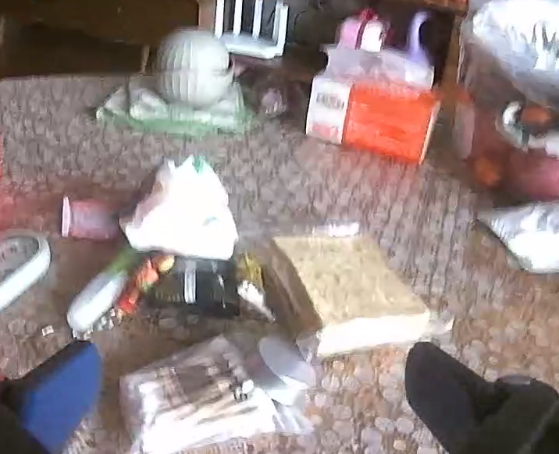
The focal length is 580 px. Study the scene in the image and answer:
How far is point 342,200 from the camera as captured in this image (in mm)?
502

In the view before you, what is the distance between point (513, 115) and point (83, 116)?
44.5cm

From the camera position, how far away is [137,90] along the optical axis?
2.071ft

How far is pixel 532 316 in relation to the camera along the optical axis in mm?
394

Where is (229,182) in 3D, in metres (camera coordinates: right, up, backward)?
(-0.044, 0.039, -0.511)

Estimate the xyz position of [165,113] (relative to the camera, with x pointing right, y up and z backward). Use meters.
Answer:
(-0.120, 0.119, -0.595)

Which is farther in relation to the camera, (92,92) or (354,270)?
(92,92)

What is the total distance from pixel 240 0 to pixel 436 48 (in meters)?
0.69

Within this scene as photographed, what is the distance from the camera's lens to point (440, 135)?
2.118 ft

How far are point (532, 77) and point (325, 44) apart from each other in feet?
5.24

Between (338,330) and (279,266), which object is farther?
(279,266)

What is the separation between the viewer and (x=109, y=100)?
617 millimetres

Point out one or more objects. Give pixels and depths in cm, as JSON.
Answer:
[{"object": "tape dispenser", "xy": [7, 267], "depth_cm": 35.3}, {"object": "beige wrapped block", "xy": [347, 291], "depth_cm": 35.7}, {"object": "black snack pouch", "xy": [202, 287], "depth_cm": 34.1}]

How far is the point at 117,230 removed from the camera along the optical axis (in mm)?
412

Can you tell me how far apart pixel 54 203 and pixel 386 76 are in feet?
1.13

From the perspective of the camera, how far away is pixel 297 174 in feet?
1.76

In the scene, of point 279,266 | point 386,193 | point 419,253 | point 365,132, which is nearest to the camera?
point 279,266

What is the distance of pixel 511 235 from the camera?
1.548 feet
